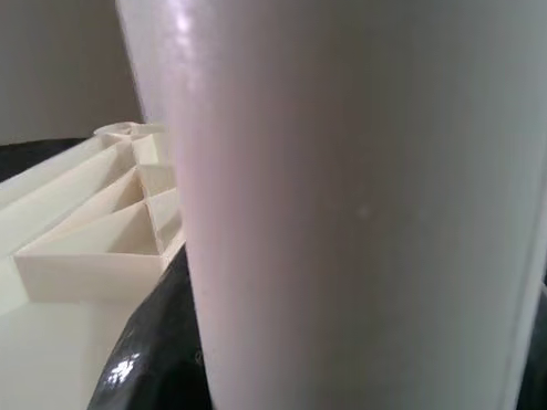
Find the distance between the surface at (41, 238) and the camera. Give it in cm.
28.9 cm
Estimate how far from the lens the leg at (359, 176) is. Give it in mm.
50 mm
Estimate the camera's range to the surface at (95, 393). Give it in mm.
61 mm
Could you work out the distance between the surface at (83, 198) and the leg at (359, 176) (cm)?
34.4 cm
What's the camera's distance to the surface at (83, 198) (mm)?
357 mm
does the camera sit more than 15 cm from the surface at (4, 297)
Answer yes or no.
Yes
